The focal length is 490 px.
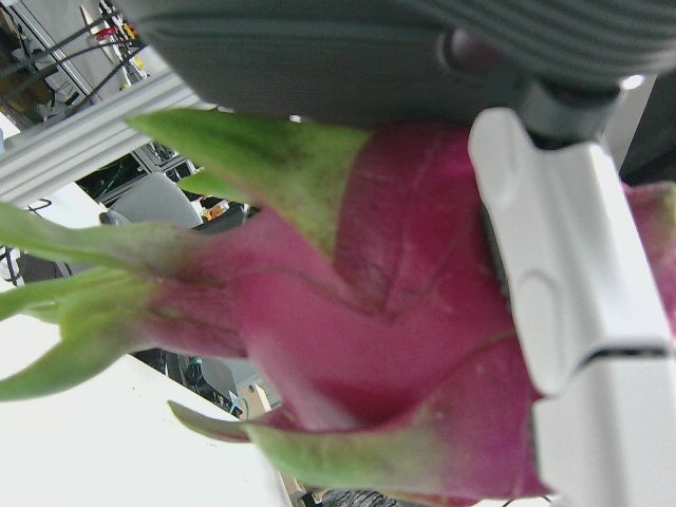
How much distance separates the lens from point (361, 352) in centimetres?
10.3

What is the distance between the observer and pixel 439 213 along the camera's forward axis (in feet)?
0.32

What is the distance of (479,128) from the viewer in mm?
84

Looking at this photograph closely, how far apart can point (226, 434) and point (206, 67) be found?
0.385ft

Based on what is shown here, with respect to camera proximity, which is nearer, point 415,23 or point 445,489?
point 415,23

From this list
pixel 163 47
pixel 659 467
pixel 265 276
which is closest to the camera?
pixel 659 467

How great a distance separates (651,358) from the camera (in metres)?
0.07

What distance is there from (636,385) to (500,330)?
0.105 feet

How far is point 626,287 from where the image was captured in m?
0.07

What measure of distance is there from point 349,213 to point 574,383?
0.175ft

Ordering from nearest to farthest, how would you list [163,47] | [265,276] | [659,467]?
[659,467], [163,47], [265,276]

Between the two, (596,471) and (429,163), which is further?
(429,163)

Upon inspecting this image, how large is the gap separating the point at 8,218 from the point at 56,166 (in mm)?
511

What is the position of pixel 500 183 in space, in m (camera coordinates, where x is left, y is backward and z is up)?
(-0.026, -0.080, 0.011)

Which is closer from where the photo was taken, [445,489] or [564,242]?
[564,242]

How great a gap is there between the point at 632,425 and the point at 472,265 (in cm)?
4.0

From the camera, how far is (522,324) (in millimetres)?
77

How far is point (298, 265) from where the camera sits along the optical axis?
10.9 centimetres

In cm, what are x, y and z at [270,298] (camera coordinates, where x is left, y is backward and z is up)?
(1.6, -11.2, -1.1)

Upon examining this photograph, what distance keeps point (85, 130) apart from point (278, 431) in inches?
22.91

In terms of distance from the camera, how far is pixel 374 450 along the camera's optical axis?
0.329 ft

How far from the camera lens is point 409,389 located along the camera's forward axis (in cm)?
10.1

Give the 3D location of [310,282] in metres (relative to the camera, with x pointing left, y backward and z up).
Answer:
(0.007, -0.107, -0.007)
